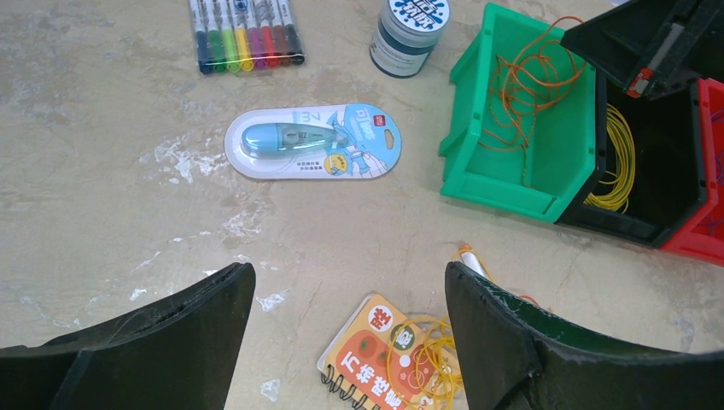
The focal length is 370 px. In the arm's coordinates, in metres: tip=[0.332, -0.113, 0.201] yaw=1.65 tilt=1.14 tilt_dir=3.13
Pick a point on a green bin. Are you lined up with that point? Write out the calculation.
Green bin: at (483, 179)
Where the gripper would land if it went straight down: (315, 298)
Offset right in the picture ≈ 0.143 m
Offset up in the picture ≈ 0.103 m
Picture right, in the arm's axes = (cos(yaw), sin(yaw)) = (cos(1.65), sin(1.65)) = (-0.079, 0.997)
Picture up, in the arm's axes = (-sin(yaw), cos(yaw)) = (-0.997, -0.079)
Move = offset right × picture right + offset up × picture up = 0.143 × (-0.079, 0.997) + 0.103 × (-0.997, -0.079) = (-0.114, 0.134) m
Target = tip + move = (0.332, -0.113) + (-0.114, 0.134) = (0.218, 0.021) m
Length of the move = √((-0.114)² + 0.134²) = 0.176 m
Lined up (within 0.02 m)? 0.176 ≥ 0.02, so no
